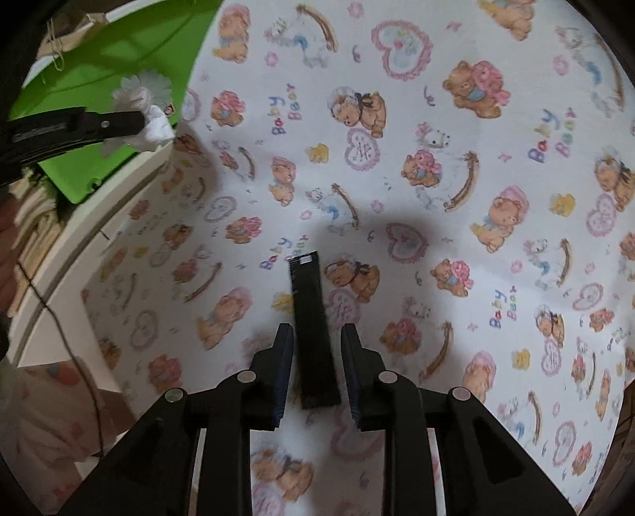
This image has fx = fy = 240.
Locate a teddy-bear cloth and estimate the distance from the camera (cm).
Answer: (x=437, y=179), 12.2 cm
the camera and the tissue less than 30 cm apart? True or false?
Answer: True
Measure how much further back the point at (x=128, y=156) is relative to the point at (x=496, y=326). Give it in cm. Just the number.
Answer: 15.8
